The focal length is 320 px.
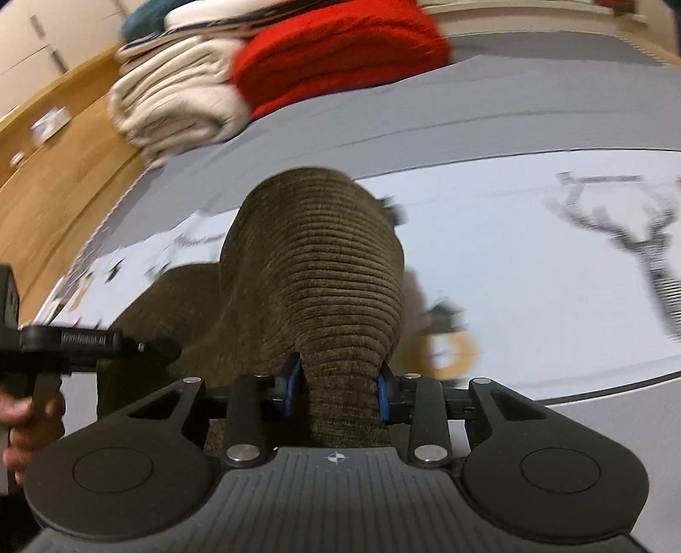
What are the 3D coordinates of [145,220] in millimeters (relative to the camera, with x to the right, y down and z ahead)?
(-508, -172, 722)

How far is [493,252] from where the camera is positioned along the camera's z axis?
0.293 metres

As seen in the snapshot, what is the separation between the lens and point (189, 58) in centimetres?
72.6

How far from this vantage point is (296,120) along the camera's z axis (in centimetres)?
72.9

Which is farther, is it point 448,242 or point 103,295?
point 103,295

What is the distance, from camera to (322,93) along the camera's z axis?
74.9 centimetres

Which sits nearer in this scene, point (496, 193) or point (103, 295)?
point (496, 193)

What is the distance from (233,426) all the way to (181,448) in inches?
0.59

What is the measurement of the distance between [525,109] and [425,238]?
0.362 meters

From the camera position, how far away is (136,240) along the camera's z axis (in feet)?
2.185

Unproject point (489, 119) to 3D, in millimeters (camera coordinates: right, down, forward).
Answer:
(258, -283, 445)

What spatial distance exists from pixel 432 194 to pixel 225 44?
82.5 cm

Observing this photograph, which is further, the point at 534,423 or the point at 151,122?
the point at 151,122

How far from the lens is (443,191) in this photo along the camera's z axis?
14.77 inches

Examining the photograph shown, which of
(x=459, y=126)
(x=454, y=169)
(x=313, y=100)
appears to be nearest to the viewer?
(x=454, y=169)

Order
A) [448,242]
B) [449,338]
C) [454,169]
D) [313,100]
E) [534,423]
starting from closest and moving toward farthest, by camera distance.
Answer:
[534,423]
[449,338]
[448,242]
[454,169]
[313,100]

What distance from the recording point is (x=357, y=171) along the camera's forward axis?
0.471 meters

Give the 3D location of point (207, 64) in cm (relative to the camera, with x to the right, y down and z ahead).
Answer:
(-40.0, -67.8, 74.5)

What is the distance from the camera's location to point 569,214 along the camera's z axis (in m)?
0.280

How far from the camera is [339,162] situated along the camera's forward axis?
0.509 meters

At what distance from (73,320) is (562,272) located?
91.8 centimetres

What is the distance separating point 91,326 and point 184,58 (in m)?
0.824

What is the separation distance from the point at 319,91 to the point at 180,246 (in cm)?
55.3
